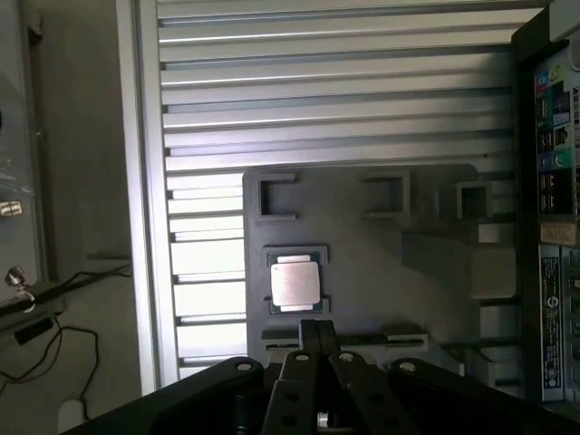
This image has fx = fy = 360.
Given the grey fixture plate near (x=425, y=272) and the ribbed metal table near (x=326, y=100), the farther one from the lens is the ribbed metal table.
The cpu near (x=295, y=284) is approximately 0.04 meters in width.
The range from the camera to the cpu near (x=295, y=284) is 0.30 meters.
